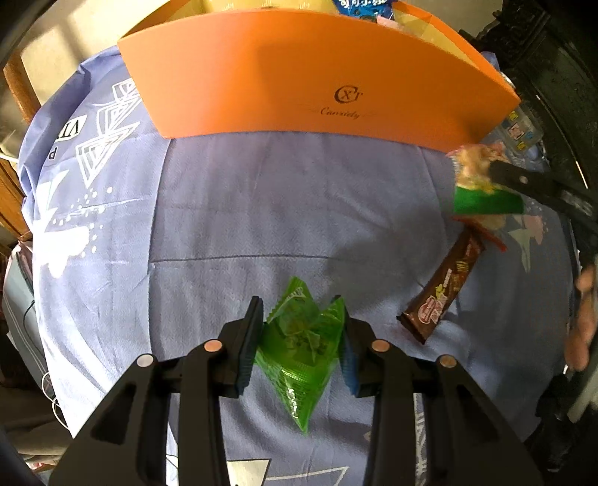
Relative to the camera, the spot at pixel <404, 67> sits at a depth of 11 cm.
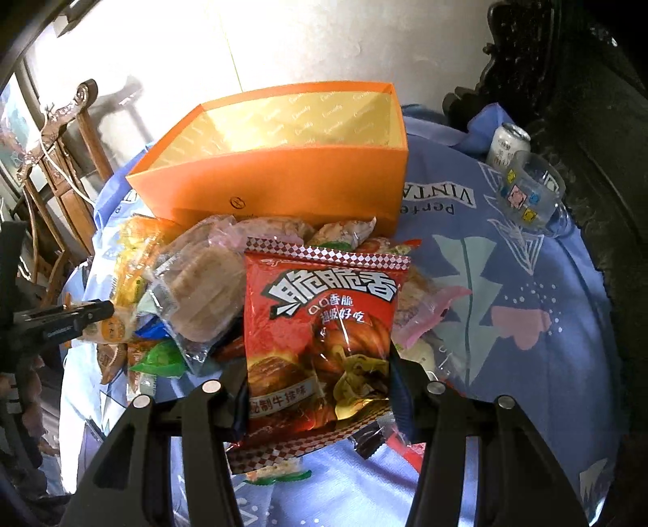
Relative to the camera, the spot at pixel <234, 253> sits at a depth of 18 cm.
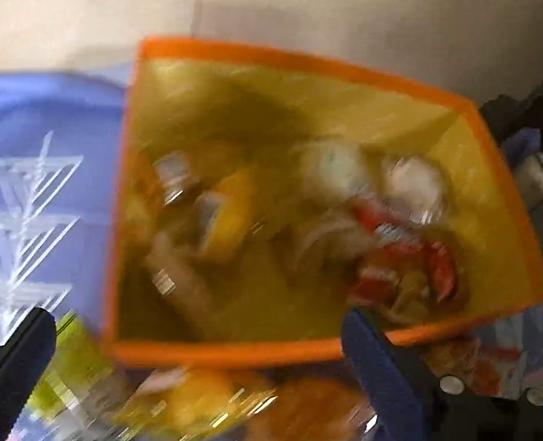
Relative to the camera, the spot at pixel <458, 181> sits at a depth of 35 cm.
